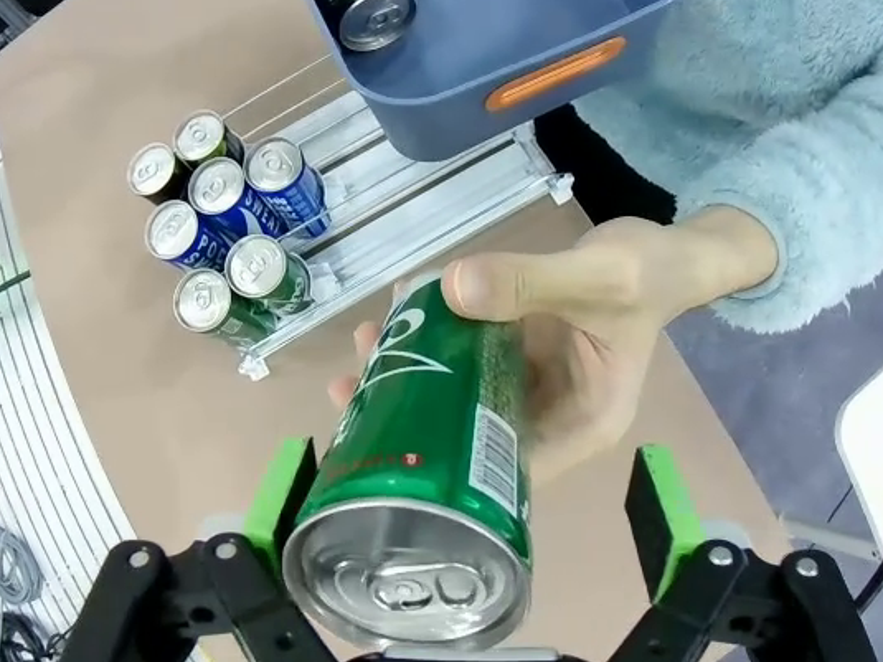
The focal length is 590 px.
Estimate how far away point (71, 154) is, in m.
0.632
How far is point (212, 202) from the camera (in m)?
0.465
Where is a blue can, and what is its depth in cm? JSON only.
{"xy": [291, 185], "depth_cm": 47.4}
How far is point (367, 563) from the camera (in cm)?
11.1
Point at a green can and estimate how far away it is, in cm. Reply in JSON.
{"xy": [207, 307], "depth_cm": 44.7}
